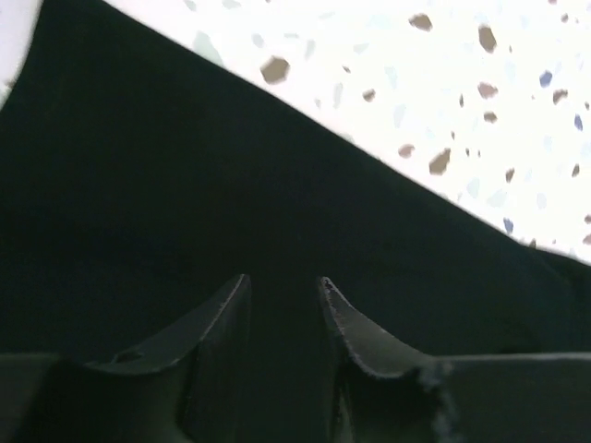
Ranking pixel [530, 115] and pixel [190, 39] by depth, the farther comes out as pixel [530, 115].
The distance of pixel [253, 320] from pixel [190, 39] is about 17.3 centimetres.
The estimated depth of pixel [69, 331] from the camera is 19.6 centimetres.
